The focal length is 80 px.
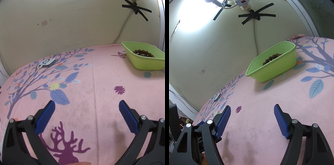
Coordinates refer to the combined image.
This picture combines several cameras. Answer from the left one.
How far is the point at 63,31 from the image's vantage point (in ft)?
1.094

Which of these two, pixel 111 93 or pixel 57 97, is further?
pixel 57 97

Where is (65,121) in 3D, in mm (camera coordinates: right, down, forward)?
(-34, 75, 137)

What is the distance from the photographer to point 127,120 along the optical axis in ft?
0.247

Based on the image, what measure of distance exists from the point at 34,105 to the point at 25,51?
42.3 cm

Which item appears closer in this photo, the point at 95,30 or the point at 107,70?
the point at 107,70

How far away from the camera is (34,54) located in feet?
1.355

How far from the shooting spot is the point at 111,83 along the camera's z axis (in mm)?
186

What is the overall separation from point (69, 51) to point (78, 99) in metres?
0.334

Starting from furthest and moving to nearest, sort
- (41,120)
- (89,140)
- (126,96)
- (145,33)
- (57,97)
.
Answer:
(145,33) → (57,97) → (126,96) → (89,140) → (41,120)

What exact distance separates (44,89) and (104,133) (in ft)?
0.648

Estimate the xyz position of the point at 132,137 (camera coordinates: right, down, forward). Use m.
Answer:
(0.080, 0.092, 0.085)

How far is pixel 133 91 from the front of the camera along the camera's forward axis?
0.490 feet

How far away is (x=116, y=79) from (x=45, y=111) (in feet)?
0.576

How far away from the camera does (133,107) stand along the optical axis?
12.5 cm

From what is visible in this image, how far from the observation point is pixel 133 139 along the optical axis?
0.270 feet

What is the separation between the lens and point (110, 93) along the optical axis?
163mm
